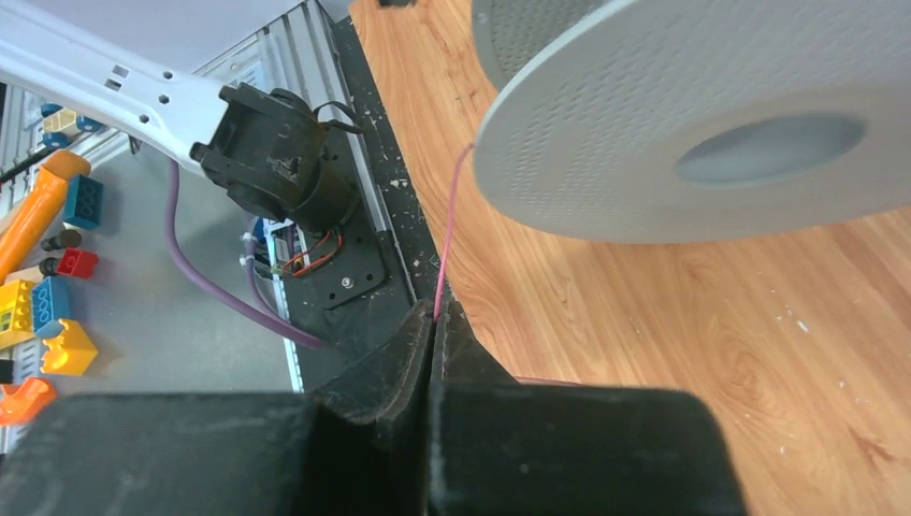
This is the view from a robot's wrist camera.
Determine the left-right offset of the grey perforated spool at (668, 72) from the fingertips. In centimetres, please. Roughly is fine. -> Best guess: 6 cm to the right.
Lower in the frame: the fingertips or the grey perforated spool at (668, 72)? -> In the frame, the fingertips appear lower than the grey perforated spool at (668, 72).
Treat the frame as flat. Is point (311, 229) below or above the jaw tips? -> Point (311, 229) appears above the jaw tips in the frame.
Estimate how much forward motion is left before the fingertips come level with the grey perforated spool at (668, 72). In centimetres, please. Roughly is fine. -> Still 2 cm.
